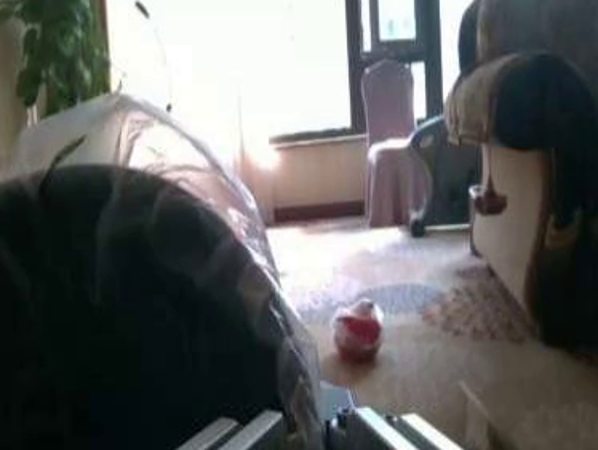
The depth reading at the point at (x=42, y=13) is three hundred forty-six centimetres.
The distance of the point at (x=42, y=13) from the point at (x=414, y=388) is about three hundred twenty-three centimetres.
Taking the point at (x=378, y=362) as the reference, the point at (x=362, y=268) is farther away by one hundred six centimetres.
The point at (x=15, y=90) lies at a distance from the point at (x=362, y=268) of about two hundred seventy-three centimetres.
